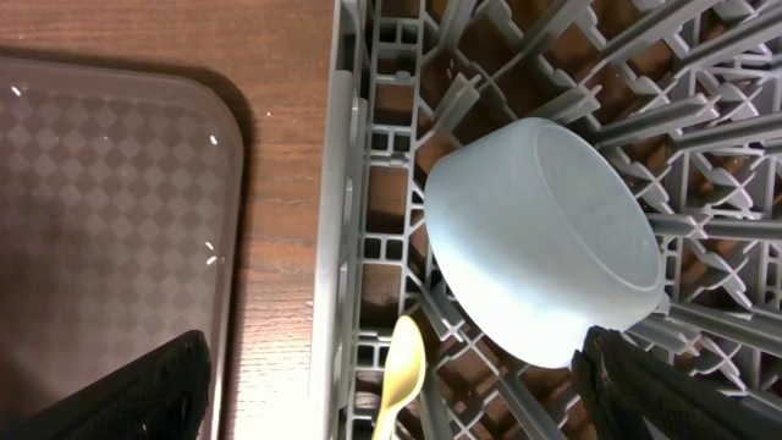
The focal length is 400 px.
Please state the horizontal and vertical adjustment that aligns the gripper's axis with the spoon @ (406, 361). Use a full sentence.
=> In the gripper's frame, pointing the fingers straight at the spoon @ (406, 361) calls for a shift of 1.0 centimeters right and 10.0 centimeters down.
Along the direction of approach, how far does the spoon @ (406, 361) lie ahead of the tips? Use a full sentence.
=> The gripper's remaining advance to be level with the spoon @ (406, 361) is 10.3 centimeters.
